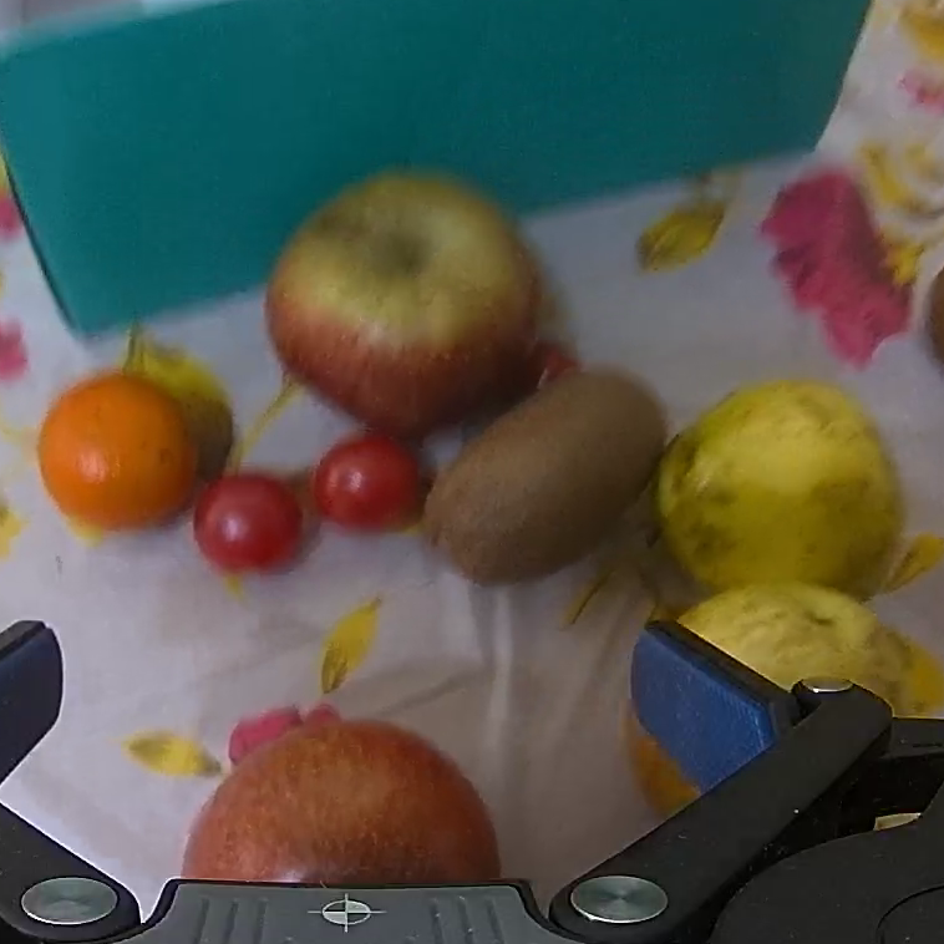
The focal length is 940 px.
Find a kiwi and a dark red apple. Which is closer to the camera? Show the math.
Kiwi: pixel (529, 496), depth ~ 20.5 cm
Dark red apple: pixel (343, 800), depth ~ 15.2 cm
Compare the depths: 15.2 < 20.5
Closer to the camera: dark red apple
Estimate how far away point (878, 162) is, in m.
0.314
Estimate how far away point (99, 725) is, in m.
0.214
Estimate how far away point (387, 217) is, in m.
0.225
